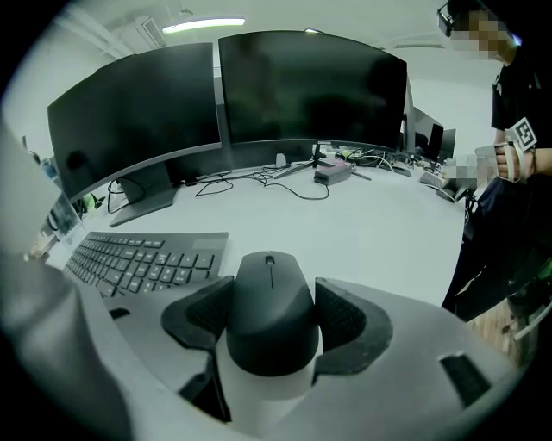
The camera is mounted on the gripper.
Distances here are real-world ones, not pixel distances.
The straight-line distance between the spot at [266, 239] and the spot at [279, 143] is 0.34m.
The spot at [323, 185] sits 0.34m from the camera.
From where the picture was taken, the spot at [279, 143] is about 0.39m away.
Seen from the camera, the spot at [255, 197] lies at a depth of 0.29m.
